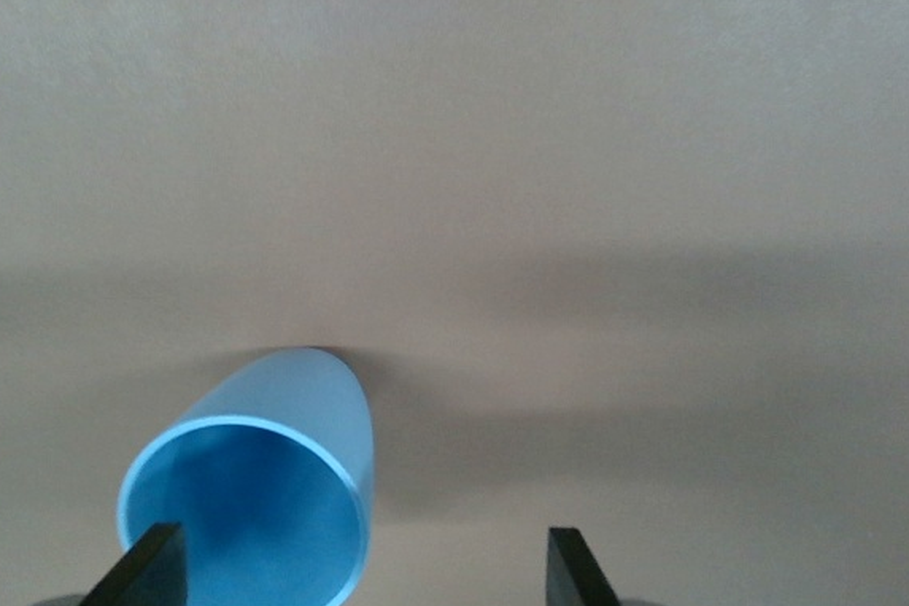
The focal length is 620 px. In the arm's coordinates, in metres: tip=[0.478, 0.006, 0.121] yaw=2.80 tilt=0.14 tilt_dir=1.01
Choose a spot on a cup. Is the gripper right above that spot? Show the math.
Cup: at (253, 498)
Spot straight below the gripper: (394, 377)
Offset right in the picture ≈ -0.057 m
Offset up in the picture ≈ -0.035 m
Picture right, in the arm's axes = (cos(yaw), sin(yaw)) = (cos(2.80), sin(2.80)) = (-0.942, 0.335)
Picture up, in the arm's axes = (-sin(yaw), cos(yaw)) = (-0.335, -0.942)
Move = offset right × picture right + offset up × picture up = -0.057 × (-0.942, 0.335) + (-0.035) × (-0.335, -0.942) = (0.065, 0.014) m
Goal = tip + move = (0.478, 0.006) + (0.065, 0.014) = (0.543, 0.020) m
Length of the move = √(0.065² + 0.014²) = 0.066 m
Lined up (within 0.02 m)? 0.066 ≥ 0.02, so no
